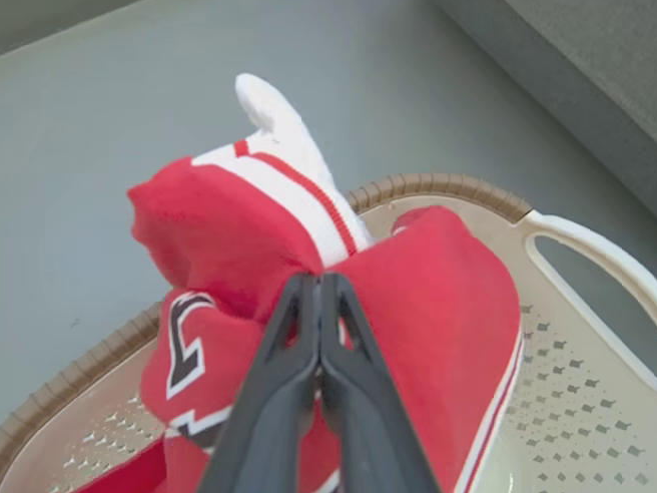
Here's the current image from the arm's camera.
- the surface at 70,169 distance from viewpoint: 14.5 inches.
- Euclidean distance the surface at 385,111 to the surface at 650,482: 12.8 inches.
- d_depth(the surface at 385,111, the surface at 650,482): 8.1 inches.
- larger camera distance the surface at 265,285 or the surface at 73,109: The surface at 73,109.
